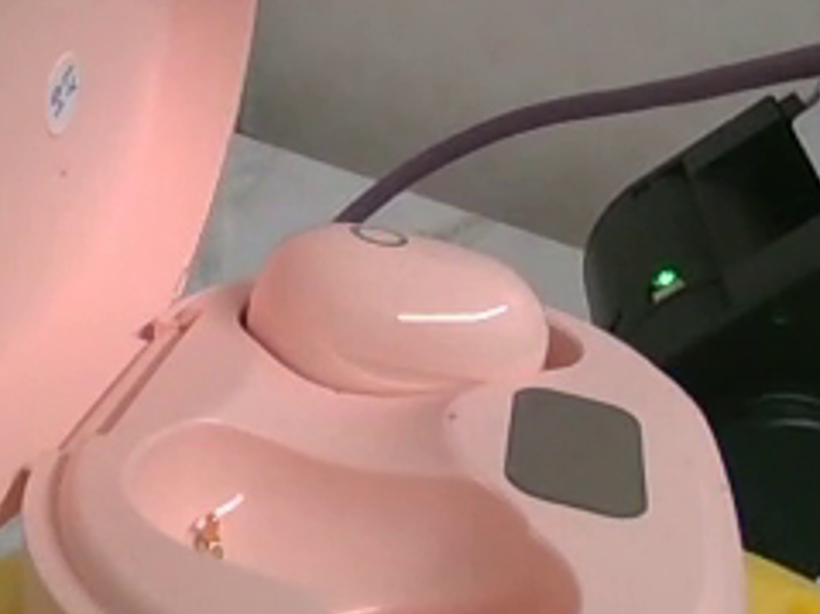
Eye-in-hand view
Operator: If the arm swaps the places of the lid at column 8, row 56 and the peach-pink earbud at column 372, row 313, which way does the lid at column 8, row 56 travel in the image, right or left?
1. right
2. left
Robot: 1.
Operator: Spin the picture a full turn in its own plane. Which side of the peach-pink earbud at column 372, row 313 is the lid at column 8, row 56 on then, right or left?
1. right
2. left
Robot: 2.
